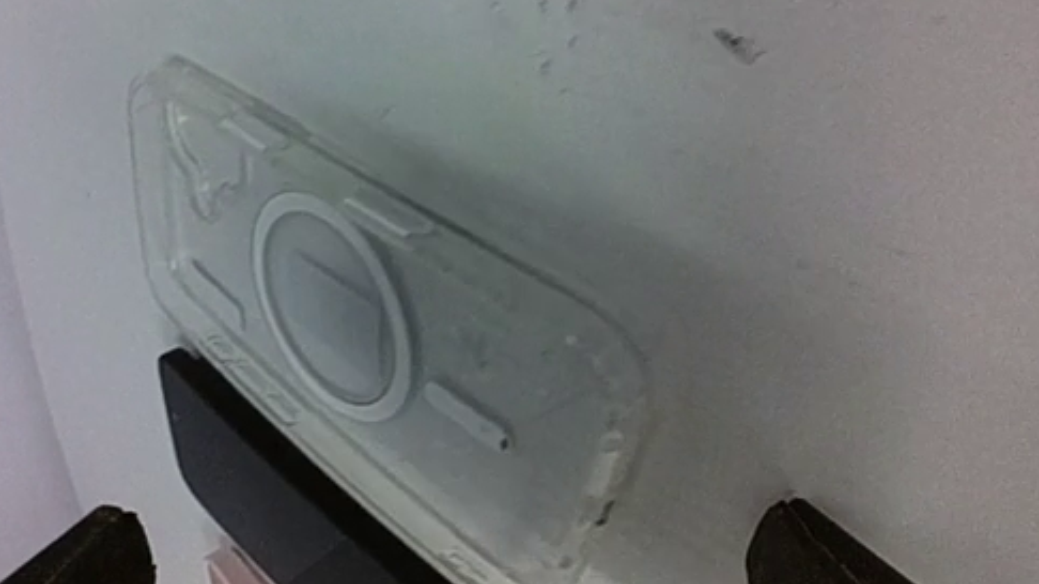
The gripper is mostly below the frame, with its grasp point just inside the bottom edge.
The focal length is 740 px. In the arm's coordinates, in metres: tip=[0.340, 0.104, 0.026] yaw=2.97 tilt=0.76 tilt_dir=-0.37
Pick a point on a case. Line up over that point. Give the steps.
Case: at (464, 396)
Spot straight below the gripper: (587, 445)
Offset right in the picture ~ -0.028 m
Offset up in the picture ~ -0.003 m
Picture right, in the arm's axes = (cos(yaw), sin(yaw)) = (cos(2.97), sin(2.97)) = (-0.985, 0.171)
Picture up, in the arm's axes = (-sin(yaw), cos(yaw)) = (-0.171, -0.985)
Move = offset right * picture right + offset up * picture up = -0.028 * (-0.985, 0.171) + (-0.003) * (-0.171, -0.985) = (0.028, -0.002) m
Goal = tip + move = (0.340, 0.104) + (0.028, -0.002) = (0.368, 0.102) m
Distance to move = sqrt(0.028**2 + (-0.002)**2) = 0.028 m
Lined up before moving (within 0.02 m)? 0.028 >= 0.02, so no
